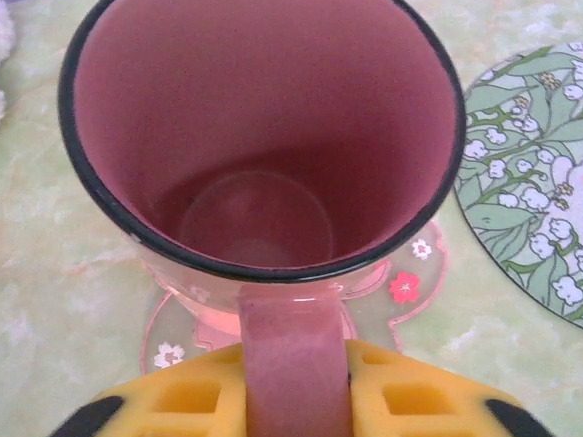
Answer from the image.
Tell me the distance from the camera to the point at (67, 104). Looks like 2.9 inches.
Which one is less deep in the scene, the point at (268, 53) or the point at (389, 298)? The point at (268, 53).
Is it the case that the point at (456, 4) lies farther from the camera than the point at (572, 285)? yep
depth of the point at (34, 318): Maybe 7.6 inches.
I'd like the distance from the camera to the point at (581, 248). Somewhere near 7.4 inches.
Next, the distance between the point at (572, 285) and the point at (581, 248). Roughly 0.8 inches in a straight line.
